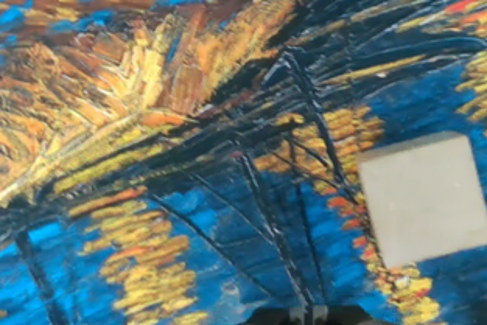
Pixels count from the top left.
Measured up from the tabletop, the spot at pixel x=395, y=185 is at 0.06 m.
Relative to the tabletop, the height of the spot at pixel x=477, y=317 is 0.00 m.
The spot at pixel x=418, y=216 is 0.06 m above the tabletop.
